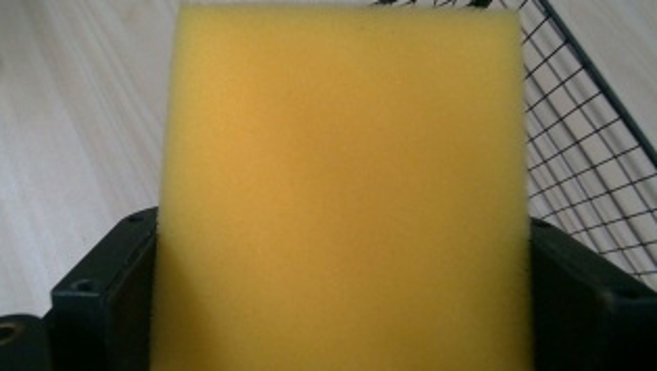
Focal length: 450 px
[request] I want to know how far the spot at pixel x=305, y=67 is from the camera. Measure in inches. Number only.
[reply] 3.3
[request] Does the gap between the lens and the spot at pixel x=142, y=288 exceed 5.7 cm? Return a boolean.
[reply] true
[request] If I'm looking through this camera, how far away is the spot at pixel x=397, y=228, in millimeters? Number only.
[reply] 82
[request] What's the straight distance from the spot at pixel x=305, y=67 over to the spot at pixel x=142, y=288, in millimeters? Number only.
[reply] 49
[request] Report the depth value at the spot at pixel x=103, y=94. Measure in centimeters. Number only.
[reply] 24.0
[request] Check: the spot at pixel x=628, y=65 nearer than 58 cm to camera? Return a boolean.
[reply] true
